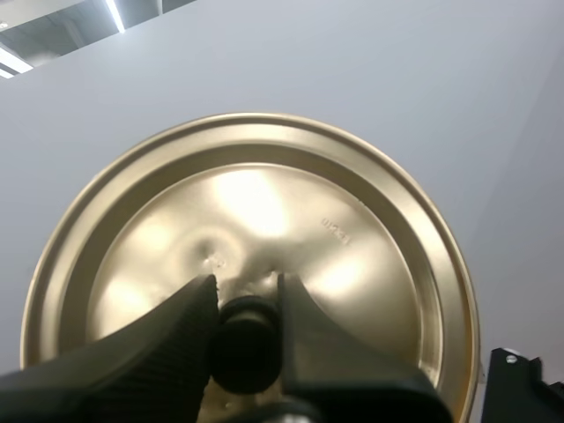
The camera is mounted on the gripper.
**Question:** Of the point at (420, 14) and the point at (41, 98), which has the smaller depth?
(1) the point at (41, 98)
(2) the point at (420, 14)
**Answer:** (1)

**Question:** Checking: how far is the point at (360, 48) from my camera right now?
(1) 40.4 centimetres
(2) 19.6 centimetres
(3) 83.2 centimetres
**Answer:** (1)

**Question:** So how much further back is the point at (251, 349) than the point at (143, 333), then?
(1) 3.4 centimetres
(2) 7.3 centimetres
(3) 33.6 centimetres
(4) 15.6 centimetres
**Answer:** (1)

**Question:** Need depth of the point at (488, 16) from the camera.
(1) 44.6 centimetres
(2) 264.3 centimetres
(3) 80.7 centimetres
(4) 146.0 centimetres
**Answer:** (1)

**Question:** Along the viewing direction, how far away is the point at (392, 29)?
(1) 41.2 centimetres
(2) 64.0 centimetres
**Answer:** (1)

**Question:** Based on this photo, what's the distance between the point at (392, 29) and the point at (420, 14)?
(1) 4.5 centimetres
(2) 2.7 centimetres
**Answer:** (1)

